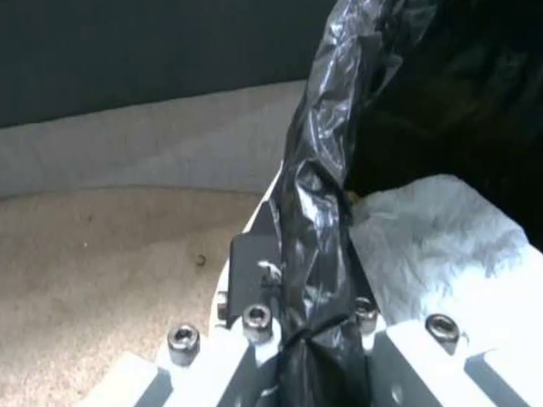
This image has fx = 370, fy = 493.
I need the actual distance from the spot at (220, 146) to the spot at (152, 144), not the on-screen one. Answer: My estimate is 11.1 centimetres.
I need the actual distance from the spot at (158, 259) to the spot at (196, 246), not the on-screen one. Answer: My estimate is 6.0 centimetres.
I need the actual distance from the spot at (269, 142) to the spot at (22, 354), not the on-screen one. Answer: My estimate is 41.4 centimetres.
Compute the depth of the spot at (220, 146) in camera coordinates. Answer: Roughly 57.9 centimetres.
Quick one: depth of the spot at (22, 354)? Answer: It's roughly 45.5 centimetres from the lens.
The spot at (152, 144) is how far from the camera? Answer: The camera is 57.9 centimetres from the spot at (152, 144).
